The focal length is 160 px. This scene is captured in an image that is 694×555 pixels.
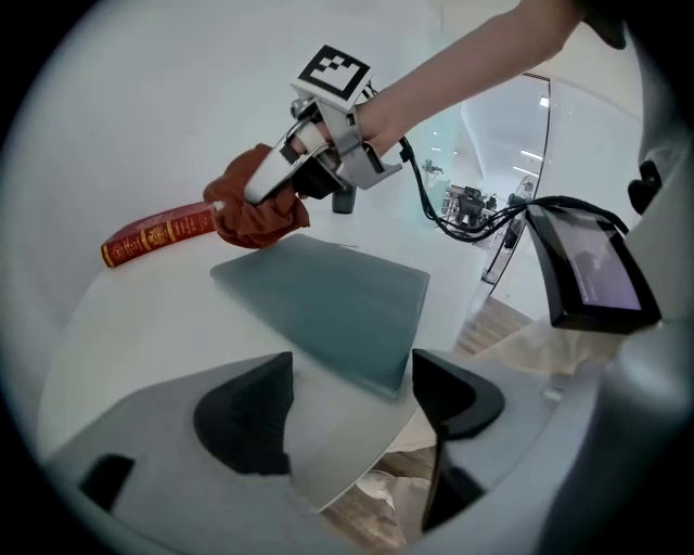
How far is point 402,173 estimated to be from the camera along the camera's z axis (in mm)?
888

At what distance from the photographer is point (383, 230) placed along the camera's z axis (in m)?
0.382

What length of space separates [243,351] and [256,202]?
153 mm

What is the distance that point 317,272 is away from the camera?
188mm

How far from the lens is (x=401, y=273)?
20.5 cm

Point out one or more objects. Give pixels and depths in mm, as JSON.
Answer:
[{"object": "notebook", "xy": [325, 298], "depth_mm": 155}, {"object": "cloth", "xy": [256, 213], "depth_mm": 165}]

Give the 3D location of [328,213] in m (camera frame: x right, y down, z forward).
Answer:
(-0.064, -0.195, 0.480)

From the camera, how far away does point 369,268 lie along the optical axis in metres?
0.207

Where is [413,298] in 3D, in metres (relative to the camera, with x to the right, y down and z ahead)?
(0.070, 0.024, 0.168)

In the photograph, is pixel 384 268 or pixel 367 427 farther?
pixel 384 268

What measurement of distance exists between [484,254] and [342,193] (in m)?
0.420

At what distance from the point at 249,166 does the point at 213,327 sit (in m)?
0.170

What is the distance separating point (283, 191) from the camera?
0.169 metres

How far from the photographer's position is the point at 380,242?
0.314 metres

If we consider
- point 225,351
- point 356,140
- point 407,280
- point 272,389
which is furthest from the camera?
point 407,280

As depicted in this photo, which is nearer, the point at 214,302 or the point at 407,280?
the point at 214,302

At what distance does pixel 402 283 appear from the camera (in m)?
0.188

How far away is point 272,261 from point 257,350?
0.391ft
